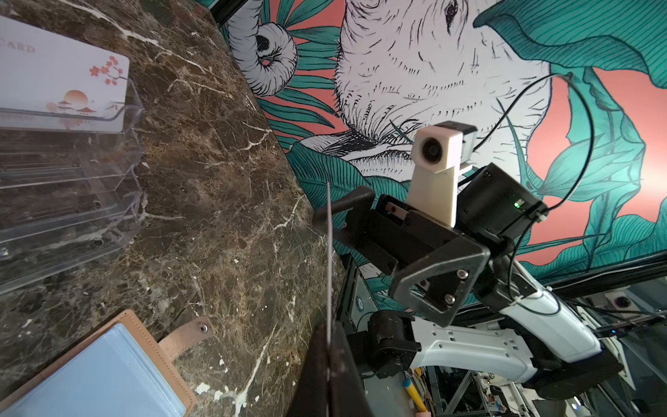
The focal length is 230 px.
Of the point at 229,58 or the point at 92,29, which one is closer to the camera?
the point at 92,29

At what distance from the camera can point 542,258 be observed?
2.029 feet

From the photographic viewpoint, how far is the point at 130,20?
13.25 inches

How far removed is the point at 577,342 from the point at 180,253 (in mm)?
535

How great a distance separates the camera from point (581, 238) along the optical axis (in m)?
0.583

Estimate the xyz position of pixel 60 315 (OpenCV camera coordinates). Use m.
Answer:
(-0.196, 0.079, 0.173)

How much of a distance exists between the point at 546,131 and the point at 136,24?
2.657 ft

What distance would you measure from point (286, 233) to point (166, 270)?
246 millimetres

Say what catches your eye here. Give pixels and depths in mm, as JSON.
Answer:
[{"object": "card holder", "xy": [98, 364], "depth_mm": 174}]

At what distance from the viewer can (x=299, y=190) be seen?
61.0 centimetres

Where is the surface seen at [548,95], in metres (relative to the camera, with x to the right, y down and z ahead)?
(0.489, -0.218, 0.514)

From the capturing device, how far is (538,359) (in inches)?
14.80

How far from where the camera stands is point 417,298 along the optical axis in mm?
165

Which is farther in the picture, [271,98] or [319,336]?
[271,98]

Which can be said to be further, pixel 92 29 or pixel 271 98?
pixel 271 98

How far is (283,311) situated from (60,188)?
0.298 m

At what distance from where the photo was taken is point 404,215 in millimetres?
235

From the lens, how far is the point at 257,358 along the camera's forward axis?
304mm
